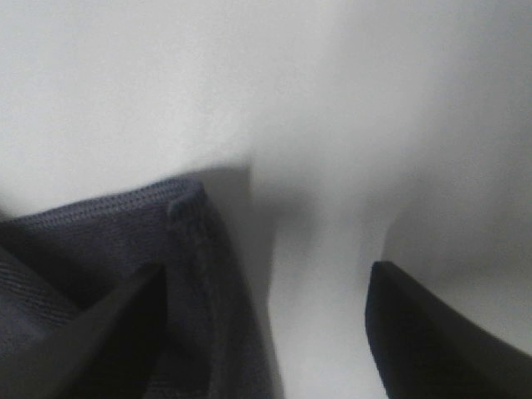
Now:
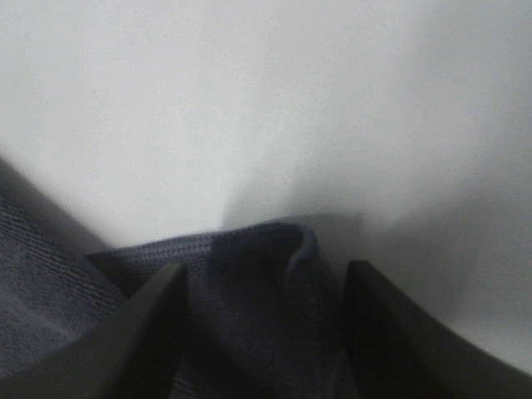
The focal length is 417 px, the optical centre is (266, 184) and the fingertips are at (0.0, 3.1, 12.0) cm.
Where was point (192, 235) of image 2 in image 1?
[93, 198]
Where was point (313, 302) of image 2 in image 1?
[199, 243]
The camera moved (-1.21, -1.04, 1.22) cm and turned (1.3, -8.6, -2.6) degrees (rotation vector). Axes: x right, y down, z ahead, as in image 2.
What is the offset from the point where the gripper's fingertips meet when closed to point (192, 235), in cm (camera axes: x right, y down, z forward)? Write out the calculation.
In image 1: (93, 198)
Lens distortion: small
Without the rotation = (93, 198) rotated by (-1.3, 8.6, 2.6) degrees = (162, 200)
Disparity in y = 200 − 235 = -35 px
Pixels from centre = 200 − 184 = 16 px
Depth = (focal length × move down − pixels from centre × move ahead) / disparity = (417 × (-1.04) − 16 × 1.22) / (-35) = (-433.68 − 19.52) / (-35) = -453.2 / (-35) = 12.9 cm
Right of the camera = (x − centre x) × depth / focal length = (192 − 266) × 12.9 / 417 = -2.3 cm
Down from the camera = (y − centre y) × depth / focal length = (235 − 184) × 12.9 / 417 = 1.6 cm
From the fingertips = (right, down, depth) − fingertips = (-2.3, 1.6, 12.9) − (0.0, 3.1, 12.0) = (-2.3, -1.5, 0.9) cm
Between the fingers? maybe
